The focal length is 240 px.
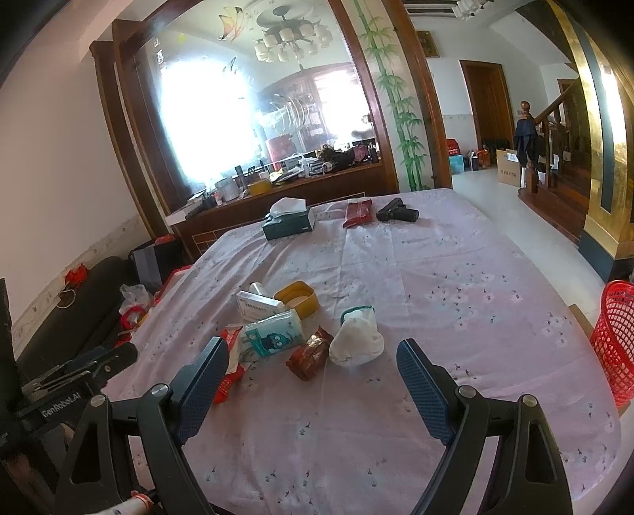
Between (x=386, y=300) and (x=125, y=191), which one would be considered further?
(x=125, y=191)

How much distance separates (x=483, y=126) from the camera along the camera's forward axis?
3077 millimetres

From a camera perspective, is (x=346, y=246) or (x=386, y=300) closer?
(x=386, y=300)

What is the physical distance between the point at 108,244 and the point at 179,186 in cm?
64.7

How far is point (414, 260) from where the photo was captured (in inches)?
17.28

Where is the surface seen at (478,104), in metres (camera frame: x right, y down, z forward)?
(3.075, -3.131, 2.869)

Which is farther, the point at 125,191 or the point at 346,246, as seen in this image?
the point at 125,191

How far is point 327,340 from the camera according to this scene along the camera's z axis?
12.06 inches

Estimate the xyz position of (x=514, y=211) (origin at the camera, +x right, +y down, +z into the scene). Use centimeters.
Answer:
(217.4, -66.5, 188.0)

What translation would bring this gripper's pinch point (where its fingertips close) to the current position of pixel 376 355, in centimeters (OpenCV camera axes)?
(7.3, 5.8, 13.4)

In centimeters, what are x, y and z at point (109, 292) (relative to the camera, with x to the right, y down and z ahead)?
(-112.7, 10.8, 101.1)

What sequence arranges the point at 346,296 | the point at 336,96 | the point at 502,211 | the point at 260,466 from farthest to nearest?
1. the point at 502,211
2. the point at 336,96
3. the point at 346,296
4. the point at 260,466

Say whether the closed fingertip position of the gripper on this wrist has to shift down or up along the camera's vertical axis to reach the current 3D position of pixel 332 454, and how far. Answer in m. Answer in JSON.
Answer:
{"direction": "down", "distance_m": 0.147}

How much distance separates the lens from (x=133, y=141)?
1065 millimetres

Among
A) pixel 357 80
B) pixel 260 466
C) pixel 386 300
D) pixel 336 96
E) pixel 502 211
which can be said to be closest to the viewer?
pixel 260 466

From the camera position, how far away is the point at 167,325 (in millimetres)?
494

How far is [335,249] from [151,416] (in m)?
0.535

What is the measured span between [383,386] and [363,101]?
3.465 ft

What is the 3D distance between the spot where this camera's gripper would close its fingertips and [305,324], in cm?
26.2

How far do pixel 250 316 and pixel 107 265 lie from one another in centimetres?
127.7

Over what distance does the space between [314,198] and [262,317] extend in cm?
72.0

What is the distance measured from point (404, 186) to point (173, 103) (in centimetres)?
150.6

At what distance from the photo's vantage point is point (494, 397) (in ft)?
0.589

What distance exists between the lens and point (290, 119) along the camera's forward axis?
3.738 ft

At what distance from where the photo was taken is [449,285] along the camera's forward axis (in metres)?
0.352

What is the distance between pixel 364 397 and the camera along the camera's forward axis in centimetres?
24.7

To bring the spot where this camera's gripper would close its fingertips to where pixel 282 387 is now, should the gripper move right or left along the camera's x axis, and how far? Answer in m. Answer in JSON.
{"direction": "left", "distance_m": 0.039}
